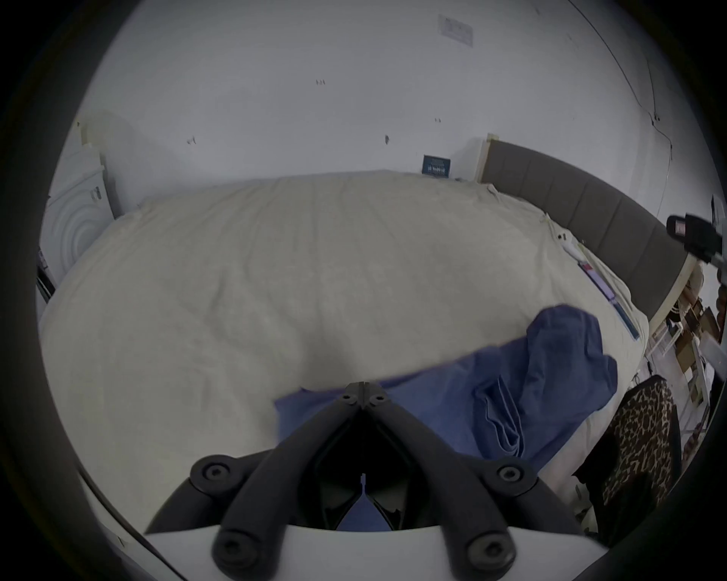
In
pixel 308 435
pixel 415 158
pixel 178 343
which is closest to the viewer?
pixel 308 435

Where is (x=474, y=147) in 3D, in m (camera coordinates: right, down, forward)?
(0.655, -0.855, 0.976)

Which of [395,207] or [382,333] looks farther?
[395,207]

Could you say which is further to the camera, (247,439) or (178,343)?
(178,343)

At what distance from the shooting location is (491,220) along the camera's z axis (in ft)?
1.839

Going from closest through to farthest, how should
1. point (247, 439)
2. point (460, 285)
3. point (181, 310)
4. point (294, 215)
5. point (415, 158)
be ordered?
1. point (247, 439)
2. point (181, 310)
3. point (460, 285)
4. point (294, 215)
5. point (415, 158)

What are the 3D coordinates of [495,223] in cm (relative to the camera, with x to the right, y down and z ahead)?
(39.0, -20.1, 54.4)

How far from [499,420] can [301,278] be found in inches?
11.68

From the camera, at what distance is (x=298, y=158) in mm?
867

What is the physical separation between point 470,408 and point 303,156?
110.0cm

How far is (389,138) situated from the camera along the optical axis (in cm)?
89.2

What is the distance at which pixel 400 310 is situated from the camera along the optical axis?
0.889 ft

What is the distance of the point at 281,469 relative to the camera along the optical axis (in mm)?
45

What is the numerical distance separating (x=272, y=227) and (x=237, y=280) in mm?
169

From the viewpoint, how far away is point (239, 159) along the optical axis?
0.782 m

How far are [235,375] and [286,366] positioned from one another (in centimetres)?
5.6

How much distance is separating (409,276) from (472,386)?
0.188 metres

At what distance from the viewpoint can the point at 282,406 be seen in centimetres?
16.5

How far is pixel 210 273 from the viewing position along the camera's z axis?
0.945 ft

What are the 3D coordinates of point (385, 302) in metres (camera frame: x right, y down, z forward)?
(0.027, 0.014, 0.279)

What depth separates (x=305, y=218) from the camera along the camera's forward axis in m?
0.445

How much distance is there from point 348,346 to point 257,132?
41.27 inches

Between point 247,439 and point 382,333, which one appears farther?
point 382,333
